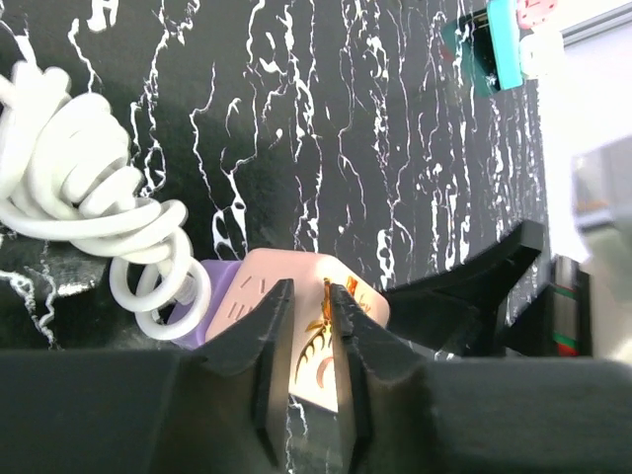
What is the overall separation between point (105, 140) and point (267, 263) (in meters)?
0.087

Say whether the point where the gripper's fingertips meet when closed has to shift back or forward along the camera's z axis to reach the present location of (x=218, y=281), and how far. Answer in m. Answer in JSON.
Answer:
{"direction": "forward", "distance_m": 0.036}

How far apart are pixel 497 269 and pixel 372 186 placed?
0.619ft

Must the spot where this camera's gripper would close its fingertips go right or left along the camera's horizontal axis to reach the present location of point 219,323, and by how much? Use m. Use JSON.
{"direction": "left", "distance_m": 0.041}

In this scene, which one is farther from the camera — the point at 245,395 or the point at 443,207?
the point at 443,207

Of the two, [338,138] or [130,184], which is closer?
[130,184]

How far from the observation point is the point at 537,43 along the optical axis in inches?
22.85

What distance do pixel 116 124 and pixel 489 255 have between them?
0.184 metres

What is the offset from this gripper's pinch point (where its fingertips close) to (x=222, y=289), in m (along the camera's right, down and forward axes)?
(-0.043, 0.004, 0.035)

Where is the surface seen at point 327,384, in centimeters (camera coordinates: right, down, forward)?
(0.4, 5.6, 14.9)

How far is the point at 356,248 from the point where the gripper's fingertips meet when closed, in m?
0.181

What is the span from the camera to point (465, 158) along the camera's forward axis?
1.641ft

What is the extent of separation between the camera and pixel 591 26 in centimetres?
77.1

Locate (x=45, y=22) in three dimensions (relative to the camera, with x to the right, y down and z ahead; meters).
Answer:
(-0.126, -0.102, 0.177)

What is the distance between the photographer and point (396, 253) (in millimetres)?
367

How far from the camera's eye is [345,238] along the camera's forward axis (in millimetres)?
316

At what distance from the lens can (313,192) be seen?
0.294 m

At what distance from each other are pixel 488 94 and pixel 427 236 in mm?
312

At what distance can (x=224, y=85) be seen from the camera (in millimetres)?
245

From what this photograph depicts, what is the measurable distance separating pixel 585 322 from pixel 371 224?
212 mm

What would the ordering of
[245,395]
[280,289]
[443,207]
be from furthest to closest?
[443,207] → [280,289] → [245,395]

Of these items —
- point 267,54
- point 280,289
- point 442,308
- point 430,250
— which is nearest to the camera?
point 280,289

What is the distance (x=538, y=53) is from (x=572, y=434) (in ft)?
2.299

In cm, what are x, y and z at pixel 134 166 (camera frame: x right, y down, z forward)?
(-9.6, -3.9, 20.0)

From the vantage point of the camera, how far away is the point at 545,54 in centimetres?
57.5

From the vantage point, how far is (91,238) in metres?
0.161

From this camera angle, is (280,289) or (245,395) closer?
(245,395)
